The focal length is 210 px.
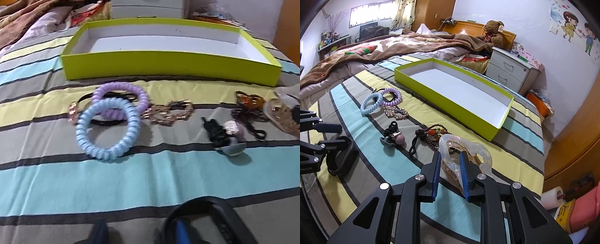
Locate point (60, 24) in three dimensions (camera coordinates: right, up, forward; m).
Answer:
(-0.384, 0.465, 0.798)

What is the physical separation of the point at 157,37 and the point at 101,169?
27.1 cm

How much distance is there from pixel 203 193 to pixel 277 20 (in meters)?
1.583

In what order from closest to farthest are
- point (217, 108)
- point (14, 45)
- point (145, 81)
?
point (217, 108) → point (145, 81) → point (14, 45)

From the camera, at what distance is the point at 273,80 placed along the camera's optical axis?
24.5cm

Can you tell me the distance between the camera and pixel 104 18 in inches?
39.63

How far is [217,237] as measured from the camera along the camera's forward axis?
4.34 inches

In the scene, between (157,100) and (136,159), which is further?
(157,100)

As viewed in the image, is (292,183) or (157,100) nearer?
(292,183)

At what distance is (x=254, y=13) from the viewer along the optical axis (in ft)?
3.931

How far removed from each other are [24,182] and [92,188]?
59 millimetres

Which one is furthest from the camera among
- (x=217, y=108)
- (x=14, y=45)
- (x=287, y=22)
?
(x=287, y=22)

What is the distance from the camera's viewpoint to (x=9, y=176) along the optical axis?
0.455 ft

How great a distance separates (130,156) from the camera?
0.156 m

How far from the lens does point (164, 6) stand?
37.66 inches

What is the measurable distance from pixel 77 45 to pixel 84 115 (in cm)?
16.5

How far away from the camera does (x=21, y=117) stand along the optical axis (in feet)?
0.629

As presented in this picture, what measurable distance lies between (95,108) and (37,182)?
77 millimetres

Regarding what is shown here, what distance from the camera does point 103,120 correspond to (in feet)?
0.609

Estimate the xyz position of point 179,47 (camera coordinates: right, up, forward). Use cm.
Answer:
(4.6, 12.0, 31.1)

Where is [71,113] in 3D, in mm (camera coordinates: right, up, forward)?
(-72, 10, 182)

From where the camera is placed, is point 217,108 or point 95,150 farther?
point 217,108

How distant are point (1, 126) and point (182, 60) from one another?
0.212 metres
